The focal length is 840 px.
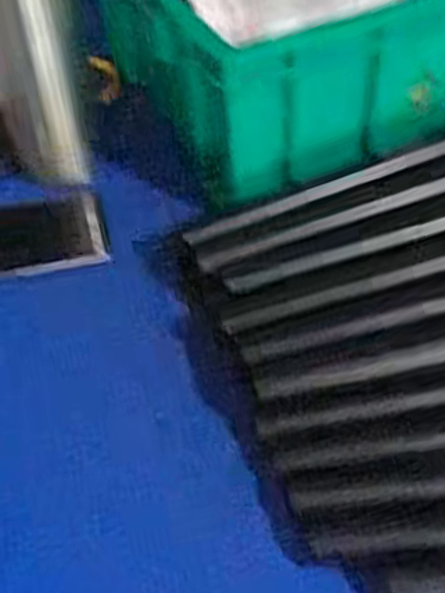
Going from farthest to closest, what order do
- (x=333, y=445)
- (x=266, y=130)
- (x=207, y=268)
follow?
(x=266, y=130) → (x=207, y=268) → (x=333, y=445)

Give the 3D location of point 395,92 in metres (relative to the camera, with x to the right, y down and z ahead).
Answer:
(0.122, -0.144, 0.588)

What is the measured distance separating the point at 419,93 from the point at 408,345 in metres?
0.211

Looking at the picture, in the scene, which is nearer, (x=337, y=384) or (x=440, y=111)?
(x=337, y=384)

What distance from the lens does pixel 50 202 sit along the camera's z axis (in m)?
0.640

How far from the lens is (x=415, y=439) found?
1.504ft

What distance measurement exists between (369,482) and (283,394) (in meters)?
0.070

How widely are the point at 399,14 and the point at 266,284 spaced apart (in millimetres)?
192

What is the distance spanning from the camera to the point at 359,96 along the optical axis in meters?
0.582

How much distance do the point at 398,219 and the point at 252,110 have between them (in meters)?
0.126

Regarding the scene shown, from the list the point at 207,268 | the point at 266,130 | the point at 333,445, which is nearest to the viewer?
the point at 333,445

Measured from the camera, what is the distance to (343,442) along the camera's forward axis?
46.1cm

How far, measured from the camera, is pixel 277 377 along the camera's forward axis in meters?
0.482

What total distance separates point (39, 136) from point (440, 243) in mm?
349

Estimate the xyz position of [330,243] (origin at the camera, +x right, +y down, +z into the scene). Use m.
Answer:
(0.069, -0.034, 0.530)

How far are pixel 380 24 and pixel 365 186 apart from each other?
105mm

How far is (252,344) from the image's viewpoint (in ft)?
1.622

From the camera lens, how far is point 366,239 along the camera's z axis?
53.0 centimetres

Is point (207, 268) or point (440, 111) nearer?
point (207, 268)

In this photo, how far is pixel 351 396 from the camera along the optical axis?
472 mm

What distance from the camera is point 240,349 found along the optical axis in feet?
1.629

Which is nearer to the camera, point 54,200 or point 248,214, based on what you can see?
point 248,214

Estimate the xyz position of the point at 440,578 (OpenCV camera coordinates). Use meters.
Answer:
(0.109, 0.141, 0.412)
